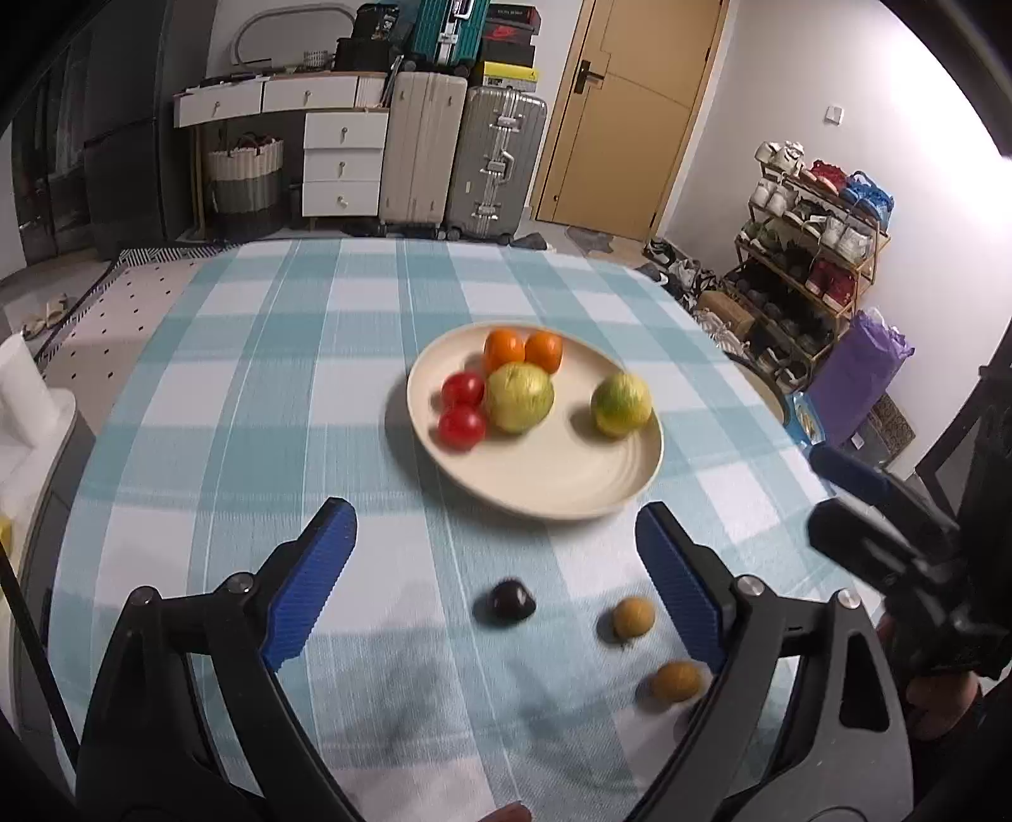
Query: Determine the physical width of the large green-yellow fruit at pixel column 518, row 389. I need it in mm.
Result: 54
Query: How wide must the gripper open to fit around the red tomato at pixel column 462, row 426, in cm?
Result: 3.5
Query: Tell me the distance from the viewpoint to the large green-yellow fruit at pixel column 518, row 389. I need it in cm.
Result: 29.6
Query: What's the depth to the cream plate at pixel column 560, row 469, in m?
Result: 0.305
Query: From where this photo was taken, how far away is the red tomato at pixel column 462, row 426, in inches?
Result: 11.4
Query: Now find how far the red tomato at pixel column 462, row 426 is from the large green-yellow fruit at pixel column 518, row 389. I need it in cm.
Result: 5.1
